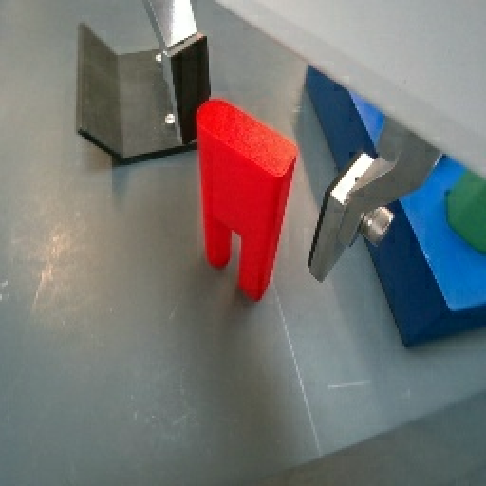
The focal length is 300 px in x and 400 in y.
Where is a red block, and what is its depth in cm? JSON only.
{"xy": [247, 168], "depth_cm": 14.2}
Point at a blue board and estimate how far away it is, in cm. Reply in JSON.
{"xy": [433, 281], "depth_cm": 17.5}
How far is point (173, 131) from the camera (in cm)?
27.4
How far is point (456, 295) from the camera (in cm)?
16.9
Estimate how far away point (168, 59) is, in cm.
15.1
